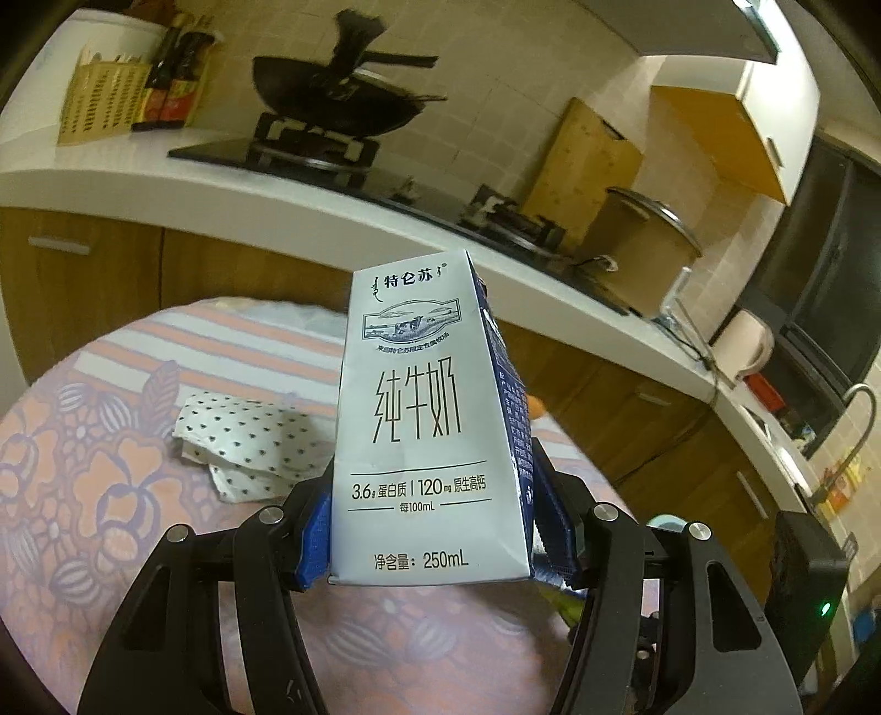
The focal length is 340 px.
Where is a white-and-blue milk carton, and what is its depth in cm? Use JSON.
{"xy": [429, 423], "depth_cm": 9.8}
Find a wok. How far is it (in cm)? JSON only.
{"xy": [335, 104], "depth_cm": 34.3}
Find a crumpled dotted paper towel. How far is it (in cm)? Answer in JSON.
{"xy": [248, 439], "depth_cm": 16.3}
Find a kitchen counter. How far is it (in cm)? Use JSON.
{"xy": [181, 181], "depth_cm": 20.0}
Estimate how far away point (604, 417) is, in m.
0.571
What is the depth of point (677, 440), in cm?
69.4
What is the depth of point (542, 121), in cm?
70.8
